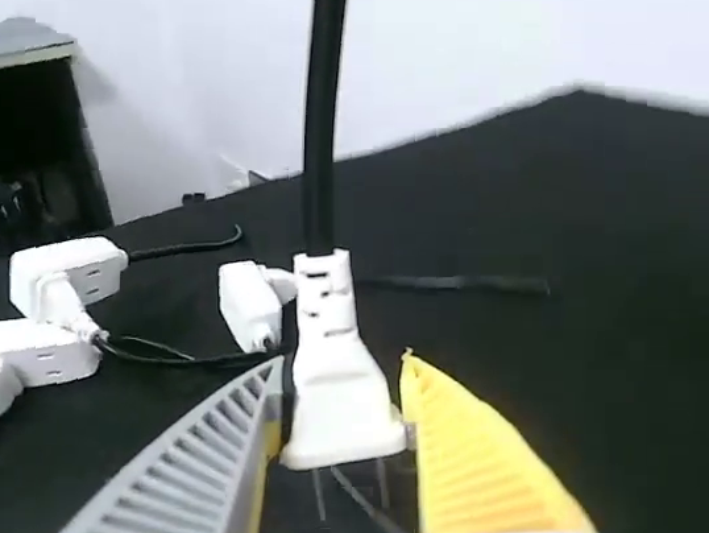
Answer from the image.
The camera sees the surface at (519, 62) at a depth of 73.9 centimeters.
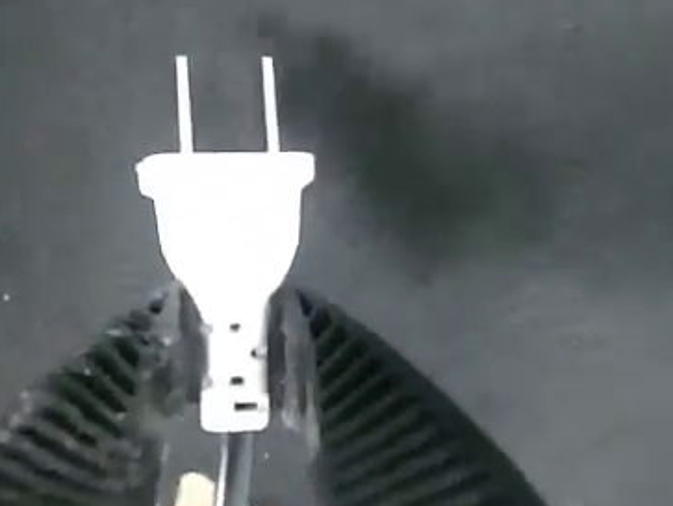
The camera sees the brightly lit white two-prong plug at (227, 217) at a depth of 11.4 centimeters.
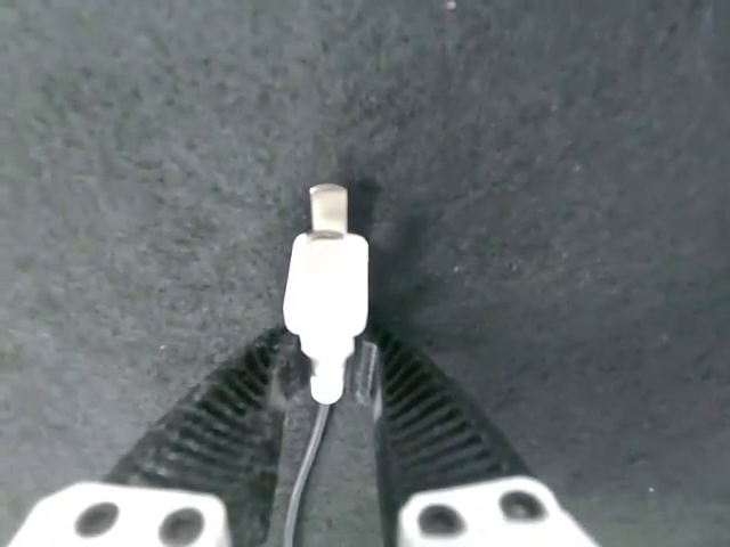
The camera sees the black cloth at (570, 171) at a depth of 11.2 centimeters.
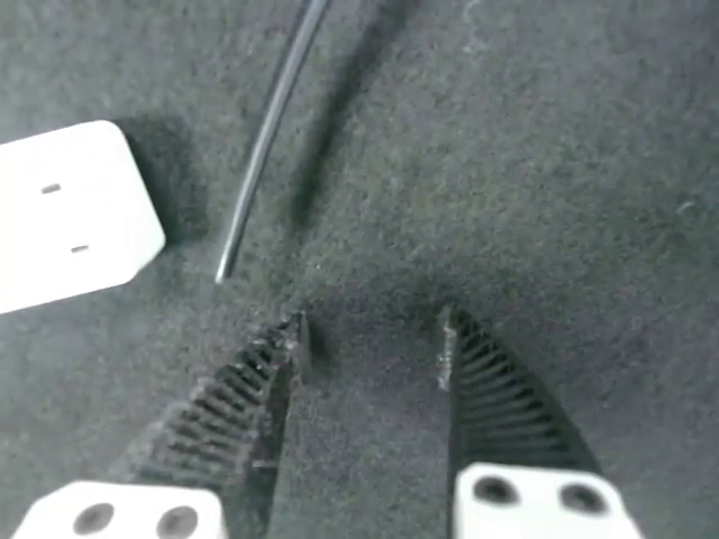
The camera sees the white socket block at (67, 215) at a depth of 11.1 centimeters.
